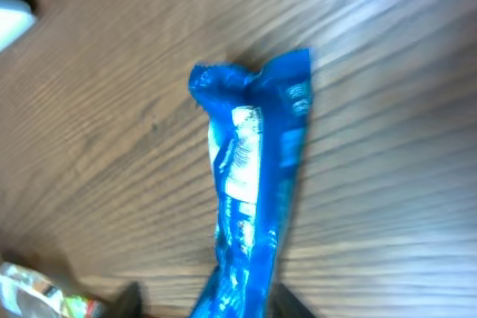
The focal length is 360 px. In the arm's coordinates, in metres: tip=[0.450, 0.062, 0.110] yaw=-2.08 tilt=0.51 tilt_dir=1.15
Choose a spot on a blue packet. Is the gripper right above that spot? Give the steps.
Blue packet: at (256, 105)
Where the gripper would land: (318, 144)
Offset right in the image ≈ -0.026 m
Offset up in the image ≈ 0.023 m
Image right, in the arm's axes = (cos(yaw), sin(yaw)) = (cos(-2.08), sin(-2.08)) = (-0.487, -0.873)
Image up, in the arm's axes = (-sin(yaw), cos(yaw)) = (0.873, -0.487)
Move = offset right × image right + offset up × image up = -0.026 × (-0.487, -0.873) + 0.023 × (0.873, -0.487) = (0.033, 0.011) m
New position = tip + move = (0.450, 0.062) + (0.033, 0.011) = (0.483, 0.073) m
Length of the move = √(0.033² + 0.011²) = 0.035 m
Lined up (within 0.02 m)? 0.035 ≥ 0.02, so no
